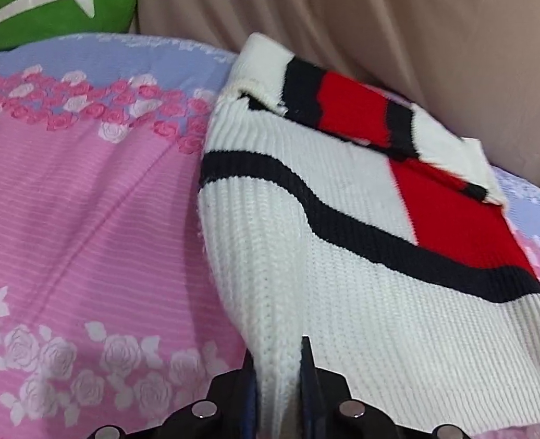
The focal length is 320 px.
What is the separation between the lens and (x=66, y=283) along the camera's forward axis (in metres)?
0.164

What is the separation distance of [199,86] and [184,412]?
379 millimetres

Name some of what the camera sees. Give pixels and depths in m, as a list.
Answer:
- pink rose-print bedsheet (17, 238): 0.173 m
- white ribbed knit sweater (383, 302): 0.195 m

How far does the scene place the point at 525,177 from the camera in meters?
0.583

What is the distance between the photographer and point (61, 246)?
17.9 centimetres

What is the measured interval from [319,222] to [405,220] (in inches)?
3.82

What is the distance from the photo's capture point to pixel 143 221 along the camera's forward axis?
214 millimetres

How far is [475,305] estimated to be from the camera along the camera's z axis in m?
0.218

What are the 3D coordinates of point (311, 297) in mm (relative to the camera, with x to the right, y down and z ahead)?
(23, 44, 176)

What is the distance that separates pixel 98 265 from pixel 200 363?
0.089 m

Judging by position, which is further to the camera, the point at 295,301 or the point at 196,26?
the point at 196,26

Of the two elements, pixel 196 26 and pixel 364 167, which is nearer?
pixel 364 167

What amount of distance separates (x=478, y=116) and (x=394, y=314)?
0.563 metres

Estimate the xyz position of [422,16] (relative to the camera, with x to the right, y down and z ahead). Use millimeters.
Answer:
(263, -376, 447)

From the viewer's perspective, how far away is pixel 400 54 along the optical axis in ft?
1.674

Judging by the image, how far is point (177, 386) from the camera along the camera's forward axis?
0.479 feet

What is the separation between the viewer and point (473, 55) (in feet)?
1.501

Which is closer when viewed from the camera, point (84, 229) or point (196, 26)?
point (84, 229)
